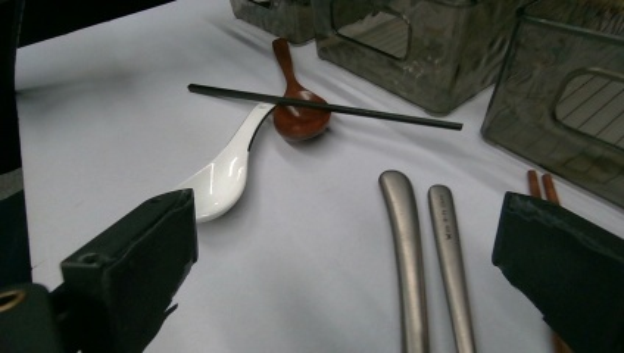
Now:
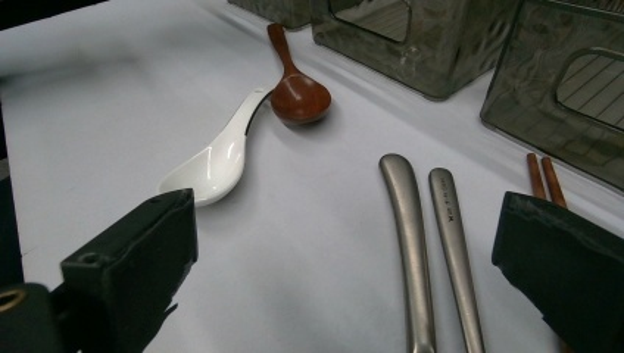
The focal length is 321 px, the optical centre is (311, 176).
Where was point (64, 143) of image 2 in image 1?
[75, 157]
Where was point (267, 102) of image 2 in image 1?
[270, 117]
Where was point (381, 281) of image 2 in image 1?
[378, 300]
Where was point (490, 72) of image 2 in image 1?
[490, 89]
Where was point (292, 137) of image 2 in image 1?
[293, 153]
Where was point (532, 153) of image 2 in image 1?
[532, 170]
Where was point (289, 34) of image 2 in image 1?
[293, 49]
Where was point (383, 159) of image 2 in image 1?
[383, 175]
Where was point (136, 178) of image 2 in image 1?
[142, 193]
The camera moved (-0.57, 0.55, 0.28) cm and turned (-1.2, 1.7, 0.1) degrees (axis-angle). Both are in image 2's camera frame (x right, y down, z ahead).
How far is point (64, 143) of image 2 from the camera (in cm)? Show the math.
Same point in image 1: (75, 157)
Lens distortion: small
Corrected for the turn = (75, 157) rotated by (1.2, -1.7, -0.1) degrees = (60, 150)
Parallax in y = 150 - 143 = 7 px, too small to triangulate
Depth by eye ~ 24.2 cm
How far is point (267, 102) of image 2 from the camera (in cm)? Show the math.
Same point in image 1: (270, 117)
Lens distortion: small
Corrected for the turn = (270, 117) rotated by (1.2, -1.7, -0.1) degrees = (260, 110)
Parallax in y = 110 - 102 = 8 px, too small to triangulate
Depth by eye ~ 24.7 cm
